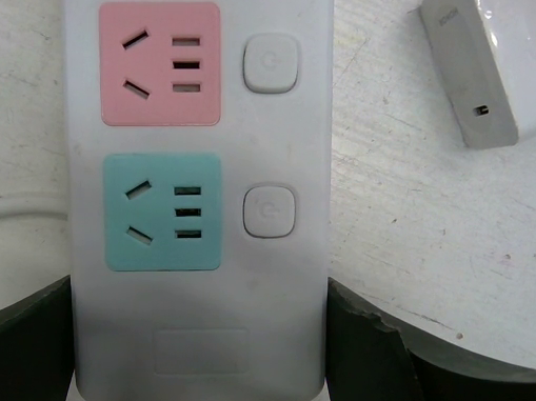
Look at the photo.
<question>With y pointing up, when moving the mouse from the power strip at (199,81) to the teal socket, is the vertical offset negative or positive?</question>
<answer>negative</answer>
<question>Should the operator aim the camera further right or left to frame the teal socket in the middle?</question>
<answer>left</answer>
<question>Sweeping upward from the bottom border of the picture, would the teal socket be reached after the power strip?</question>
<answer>no</answer>
